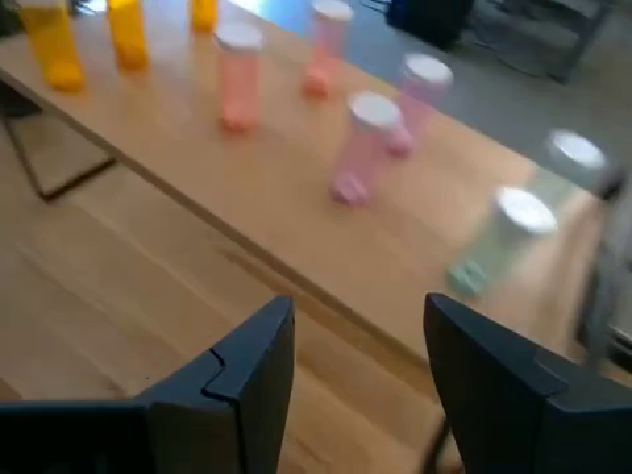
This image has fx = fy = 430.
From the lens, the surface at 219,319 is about 35.8 centimeters away.
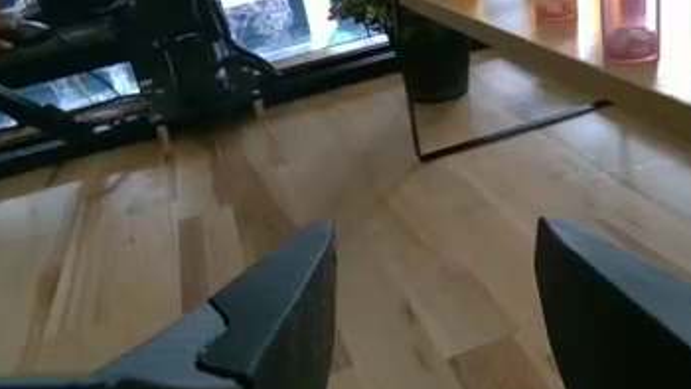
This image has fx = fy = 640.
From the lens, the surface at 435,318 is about 36.8 centimeters away.
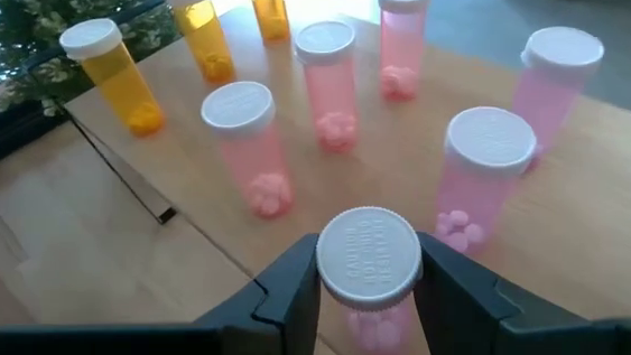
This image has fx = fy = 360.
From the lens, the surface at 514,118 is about 11.4 centimeters away.
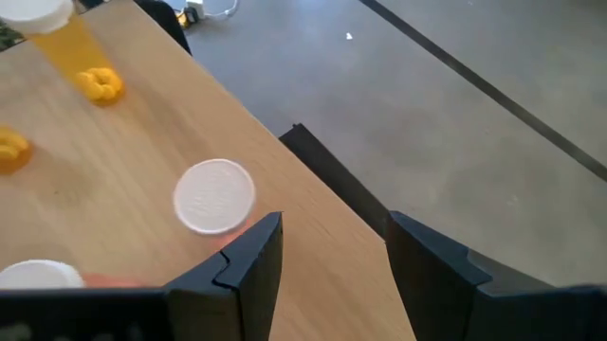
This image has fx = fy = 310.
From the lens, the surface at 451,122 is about 141.6 centimeters away.
